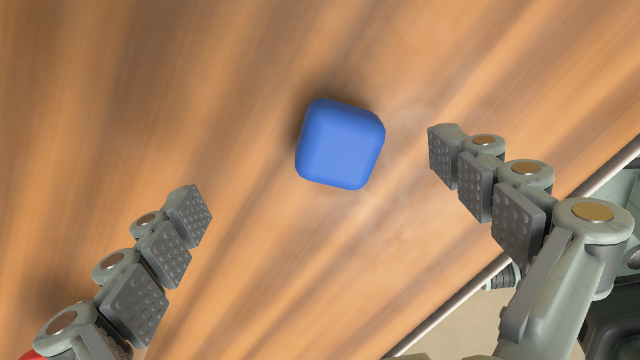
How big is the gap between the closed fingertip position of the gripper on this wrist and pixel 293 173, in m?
0.055

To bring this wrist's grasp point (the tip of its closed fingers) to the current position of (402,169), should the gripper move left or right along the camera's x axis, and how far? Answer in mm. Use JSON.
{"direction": "right", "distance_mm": 61}

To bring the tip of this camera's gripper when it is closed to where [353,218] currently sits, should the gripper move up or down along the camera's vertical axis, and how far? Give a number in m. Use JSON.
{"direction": "down", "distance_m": 0.032}

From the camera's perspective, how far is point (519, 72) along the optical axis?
0.177m

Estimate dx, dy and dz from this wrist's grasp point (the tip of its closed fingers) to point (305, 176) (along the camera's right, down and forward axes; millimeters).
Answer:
(-5, 0, 18)

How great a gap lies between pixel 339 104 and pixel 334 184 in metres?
0.045

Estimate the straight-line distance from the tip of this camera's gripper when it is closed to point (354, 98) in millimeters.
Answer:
61

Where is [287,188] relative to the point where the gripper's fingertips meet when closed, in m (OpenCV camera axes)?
(-0.019, 0.008, 0.059)

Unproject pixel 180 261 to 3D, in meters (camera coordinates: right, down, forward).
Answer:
(-0.059, 0.034, 0.124)

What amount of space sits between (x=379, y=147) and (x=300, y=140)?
44 millimetres

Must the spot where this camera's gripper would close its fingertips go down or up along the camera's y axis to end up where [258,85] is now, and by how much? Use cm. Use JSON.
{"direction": "up", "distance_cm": 5.3}

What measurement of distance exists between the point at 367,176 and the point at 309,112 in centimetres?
4.9

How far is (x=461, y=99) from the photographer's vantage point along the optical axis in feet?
0.601

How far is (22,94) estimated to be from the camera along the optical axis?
17.0 cm

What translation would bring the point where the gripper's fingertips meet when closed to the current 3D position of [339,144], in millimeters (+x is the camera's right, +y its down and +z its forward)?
(14, -16, 8)

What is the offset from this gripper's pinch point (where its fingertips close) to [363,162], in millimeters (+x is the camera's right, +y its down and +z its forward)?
(28, -7, 14)

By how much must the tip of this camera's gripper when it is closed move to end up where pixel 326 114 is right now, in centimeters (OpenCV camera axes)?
(0.7, -3.1, 0.3)

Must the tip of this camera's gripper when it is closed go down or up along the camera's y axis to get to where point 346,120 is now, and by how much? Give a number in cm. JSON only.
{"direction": "up", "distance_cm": 2.9}

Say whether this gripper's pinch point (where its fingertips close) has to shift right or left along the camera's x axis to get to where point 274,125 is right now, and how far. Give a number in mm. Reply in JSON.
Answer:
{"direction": "left", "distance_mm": 25}

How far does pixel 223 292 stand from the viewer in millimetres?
256
